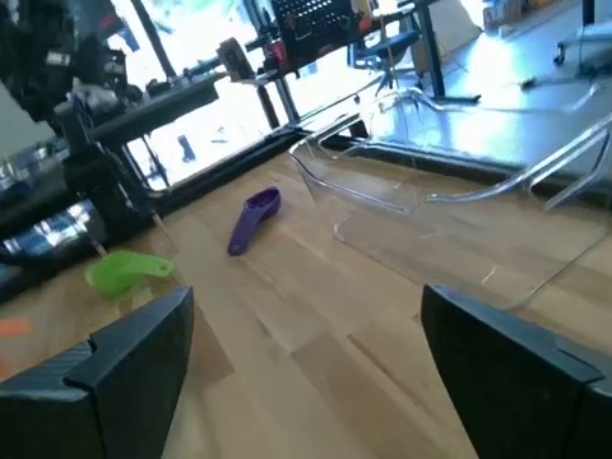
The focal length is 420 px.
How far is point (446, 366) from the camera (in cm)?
9.4
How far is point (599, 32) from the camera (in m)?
2.573
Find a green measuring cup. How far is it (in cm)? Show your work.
Location: (121, 268)
Opposite edges: (89, 284), (157, 257)
Apparent size = √((157 − 89)² + (284 − 257)²) = 73 px
Physical size ≈ 9.8 cm
Depth = focal length × physical size / apparent size = 420 × 9.8 / 73 = 56.4 cm
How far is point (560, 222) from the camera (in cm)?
34.6
